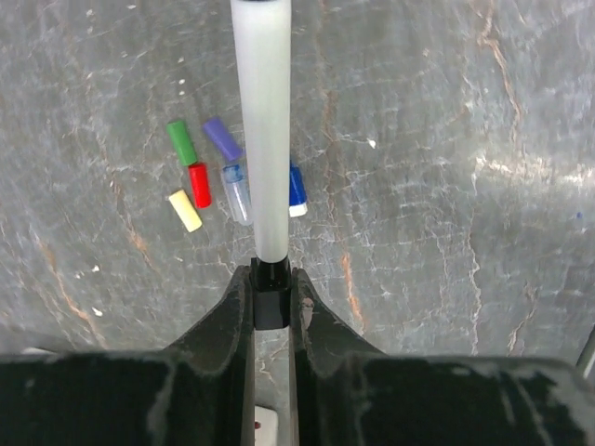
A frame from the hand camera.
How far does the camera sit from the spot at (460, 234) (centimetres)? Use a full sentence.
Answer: In this image, the depth of the spot at (460, 234) is roughly 26.4cm.
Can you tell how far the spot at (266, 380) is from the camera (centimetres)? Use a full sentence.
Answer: Along the camera's viewing axis, the spot at (266, 380) is 8.4cm out.
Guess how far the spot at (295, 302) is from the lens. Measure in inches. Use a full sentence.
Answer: The range from the camera to the spot at (295, 302) is 4.1in.
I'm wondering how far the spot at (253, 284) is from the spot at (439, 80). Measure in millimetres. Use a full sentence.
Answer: A straight line from the spot at (439, 80) to the spot at (253, 284) would be 177mm long.
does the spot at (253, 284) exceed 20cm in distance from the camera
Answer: no
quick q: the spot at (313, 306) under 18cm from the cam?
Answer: yes
